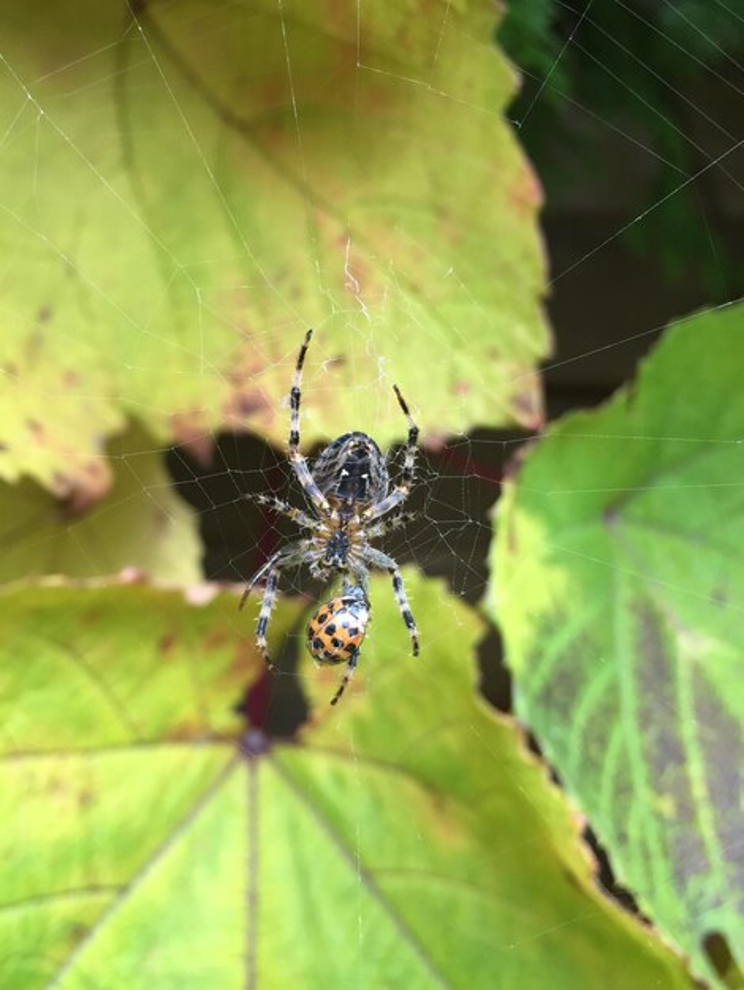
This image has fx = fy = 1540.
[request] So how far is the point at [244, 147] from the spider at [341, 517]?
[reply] 4.1 centimeters
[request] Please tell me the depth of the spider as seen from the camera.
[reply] 14.0 centimeters
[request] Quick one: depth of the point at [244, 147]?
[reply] 10.9 centimeters
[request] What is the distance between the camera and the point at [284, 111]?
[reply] 10.9 centimeters
